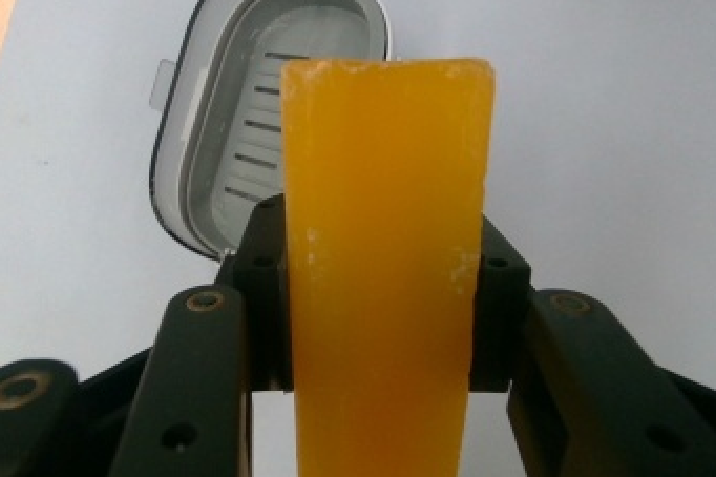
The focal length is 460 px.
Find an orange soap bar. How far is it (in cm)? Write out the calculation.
Location: (381, 276)
Opposite edges: (290, 277), (477, 277)
Apparent span = 477 - 290 = 187 px
Actual span: about 3.3 cm
Depth = focal length * actual span / apparent span = 460 * 3.3 / 187 = 8.1 cm
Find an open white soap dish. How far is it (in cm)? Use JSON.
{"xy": [248, 127], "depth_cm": 21.6}
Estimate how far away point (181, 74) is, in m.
0.185
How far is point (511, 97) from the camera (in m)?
0.216
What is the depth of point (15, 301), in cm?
27.4
